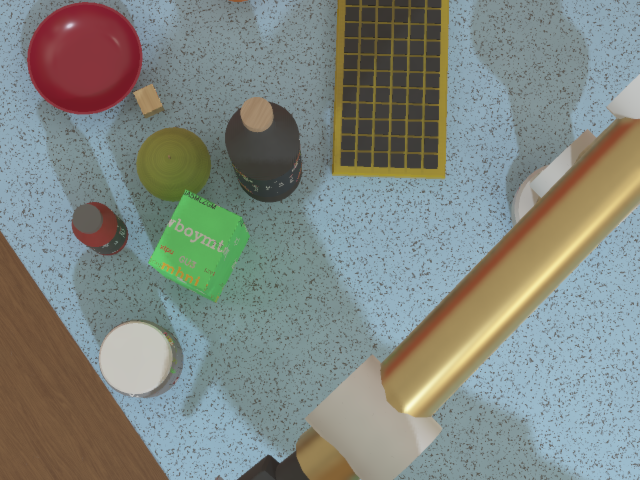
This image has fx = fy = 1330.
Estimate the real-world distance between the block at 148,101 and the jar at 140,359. 0.31 metres
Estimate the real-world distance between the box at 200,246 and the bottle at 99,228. 0.12 metres
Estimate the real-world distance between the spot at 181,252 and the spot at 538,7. 0.53 metres
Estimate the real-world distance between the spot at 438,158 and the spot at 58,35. 0.46 metres
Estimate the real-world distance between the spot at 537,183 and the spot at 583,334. 0.25 metres
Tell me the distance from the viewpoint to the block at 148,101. 1.53 metres
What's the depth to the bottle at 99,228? 1.40 metres
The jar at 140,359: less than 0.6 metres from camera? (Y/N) N
